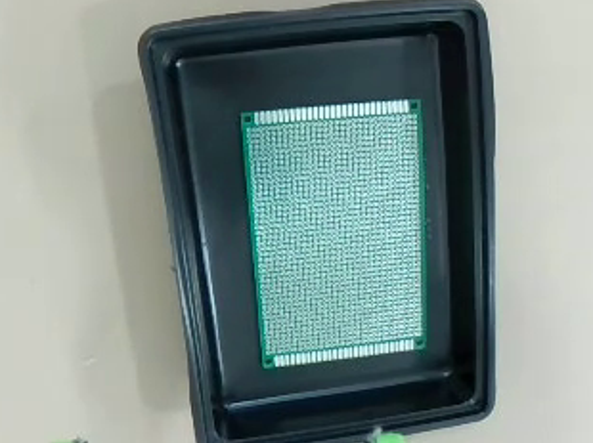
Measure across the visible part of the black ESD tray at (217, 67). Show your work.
True size ≈ 13.3 cm
Edge pixels: (172, 245), (492, 199)
Size in the image = sqrt((492 - 172)^2 + (245 - 199)^2) = 323 px
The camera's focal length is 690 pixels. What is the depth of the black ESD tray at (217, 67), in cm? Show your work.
Depth = focal length * true size / size in the image = 690 * 13.3 / 323 = 28.4 cm
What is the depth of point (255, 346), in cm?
31.7
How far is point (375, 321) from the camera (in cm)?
31.6
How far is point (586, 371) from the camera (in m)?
0.335
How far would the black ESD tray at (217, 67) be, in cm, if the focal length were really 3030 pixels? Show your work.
Depth = focal length * true size / size in the image = 3030 * 13.3 / 323 = 124.8 cm
